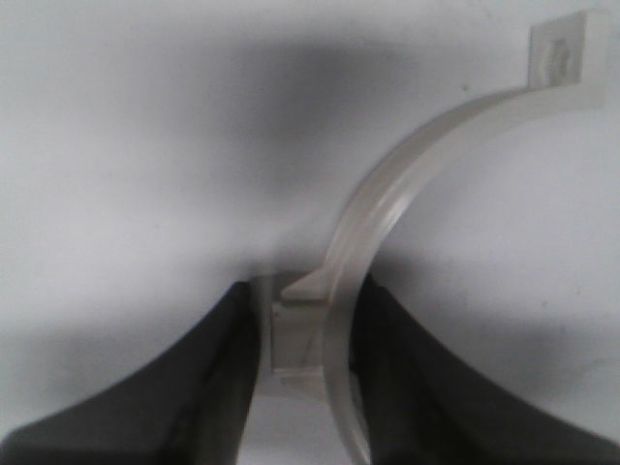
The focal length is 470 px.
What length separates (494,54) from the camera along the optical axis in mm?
118

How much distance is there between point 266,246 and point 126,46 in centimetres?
5.7

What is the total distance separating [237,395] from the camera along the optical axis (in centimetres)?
9.9

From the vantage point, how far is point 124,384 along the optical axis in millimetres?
75

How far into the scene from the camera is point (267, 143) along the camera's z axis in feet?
0.384

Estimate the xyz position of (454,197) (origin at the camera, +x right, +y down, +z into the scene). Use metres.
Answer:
(0.038, -0.004, 0.124)

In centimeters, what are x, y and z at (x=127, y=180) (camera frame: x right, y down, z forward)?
(-4.4, -0.7, 11.5)

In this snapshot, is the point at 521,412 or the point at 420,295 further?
the point at 420,295

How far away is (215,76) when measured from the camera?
113mm

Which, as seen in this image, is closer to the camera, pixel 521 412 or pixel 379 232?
pixel 521 412

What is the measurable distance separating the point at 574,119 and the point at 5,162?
140 millimetres

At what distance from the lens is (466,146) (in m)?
0.118

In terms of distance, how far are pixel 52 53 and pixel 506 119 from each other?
10.7 centimetres

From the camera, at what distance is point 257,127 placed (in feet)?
0.380

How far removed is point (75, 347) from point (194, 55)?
0.078 m

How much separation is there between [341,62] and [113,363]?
0.095 m

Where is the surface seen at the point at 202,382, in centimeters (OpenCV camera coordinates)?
(-1.7, 2.7, 7.5)

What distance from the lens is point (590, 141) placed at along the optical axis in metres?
0.126

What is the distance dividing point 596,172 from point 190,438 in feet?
0.390

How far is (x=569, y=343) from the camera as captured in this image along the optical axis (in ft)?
0.447

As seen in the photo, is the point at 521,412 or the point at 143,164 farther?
the point at 143,164
